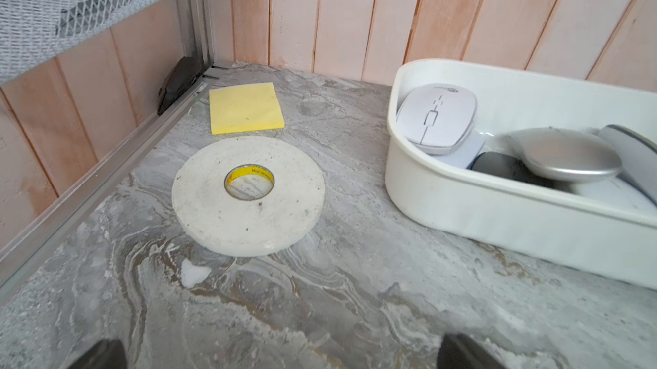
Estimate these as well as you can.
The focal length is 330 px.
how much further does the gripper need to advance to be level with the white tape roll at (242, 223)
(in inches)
About 5 in.
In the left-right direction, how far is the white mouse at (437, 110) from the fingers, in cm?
13 cm to the right to line up with the white mouse at (437, 110).
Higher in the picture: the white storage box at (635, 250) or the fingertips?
The white storage box at (635, 250) is higher in the picture.
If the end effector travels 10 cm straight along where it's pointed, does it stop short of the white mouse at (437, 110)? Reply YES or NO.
YES
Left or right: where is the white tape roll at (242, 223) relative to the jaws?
Left for the white tape roll at (242, 223).
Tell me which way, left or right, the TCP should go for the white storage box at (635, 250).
Right.
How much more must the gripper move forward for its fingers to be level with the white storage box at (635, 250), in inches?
Roughly 4 in ahead of the tips.
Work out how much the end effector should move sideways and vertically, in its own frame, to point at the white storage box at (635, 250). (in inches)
The alignment correction needed for the white storage box at (635, 250) in the gripper's frame is 8 in to the right and 2 in down.
